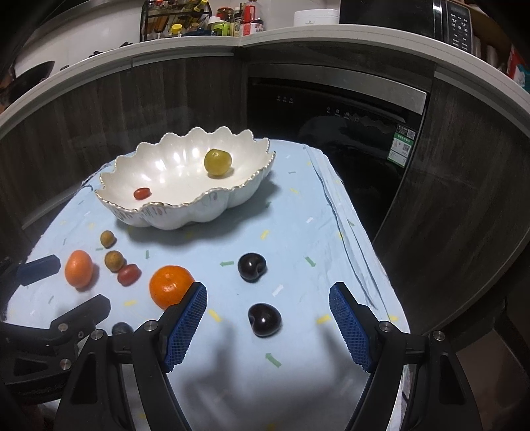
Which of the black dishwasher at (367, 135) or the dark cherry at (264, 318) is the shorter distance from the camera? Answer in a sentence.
Comparing the black dishwasher at (367, 135) and the dark cherry at (264, 318), the smaller distance from the camera belongs to the dark cherry.
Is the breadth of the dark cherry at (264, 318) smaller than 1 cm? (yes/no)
no
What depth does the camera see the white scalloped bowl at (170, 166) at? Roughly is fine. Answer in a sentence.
The white scalloped bowl at (170, 166) lies at roughly 37 cm from the camera.
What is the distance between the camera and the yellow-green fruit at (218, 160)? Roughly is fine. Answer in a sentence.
Relative to the camera, the yellow-green fruit at (218, 160) sits at a depth of 33 cm.
